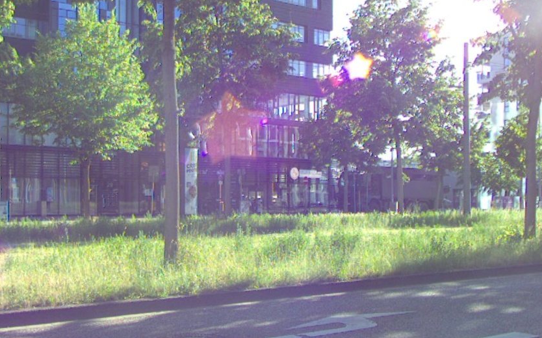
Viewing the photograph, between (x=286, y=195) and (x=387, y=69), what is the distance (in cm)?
3247

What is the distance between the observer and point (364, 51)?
100ft

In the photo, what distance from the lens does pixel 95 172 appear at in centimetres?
4771

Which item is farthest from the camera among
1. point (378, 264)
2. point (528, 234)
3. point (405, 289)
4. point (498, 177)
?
point (498, 177)

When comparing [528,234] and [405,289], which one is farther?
[528,234]

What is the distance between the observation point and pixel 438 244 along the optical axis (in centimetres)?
1254

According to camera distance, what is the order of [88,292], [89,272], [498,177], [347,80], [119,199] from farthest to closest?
[498,177], [119,199], [347,80], [89,272], [88,292]

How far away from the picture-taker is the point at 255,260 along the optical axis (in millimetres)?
9479

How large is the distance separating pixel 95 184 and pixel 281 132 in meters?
20.3

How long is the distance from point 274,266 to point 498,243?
19.1ft

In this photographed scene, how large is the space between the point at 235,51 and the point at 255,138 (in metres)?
41.7

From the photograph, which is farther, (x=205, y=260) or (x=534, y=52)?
(x=534, y=52)

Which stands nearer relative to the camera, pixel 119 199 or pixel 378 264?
pixel 378 264

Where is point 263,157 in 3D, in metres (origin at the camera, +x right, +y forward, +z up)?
(-0.82, 59.23, 1.03)

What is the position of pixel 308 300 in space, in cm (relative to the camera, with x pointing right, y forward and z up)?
(49, 912, -176)

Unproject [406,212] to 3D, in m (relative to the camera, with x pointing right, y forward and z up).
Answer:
(5.90, 30.72, -1.91)

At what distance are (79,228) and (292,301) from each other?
11411 millimetres

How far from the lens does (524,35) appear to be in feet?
47.4

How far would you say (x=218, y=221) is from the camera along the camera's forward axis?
22602 mm

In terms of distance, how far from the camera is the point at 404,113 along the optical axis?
28256 millimetres

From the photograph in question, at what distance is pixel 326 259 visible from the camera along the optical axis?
10.5 meters

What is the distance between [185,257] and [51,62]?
24432 millimetres

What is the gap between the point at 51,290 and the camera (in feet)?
25.0
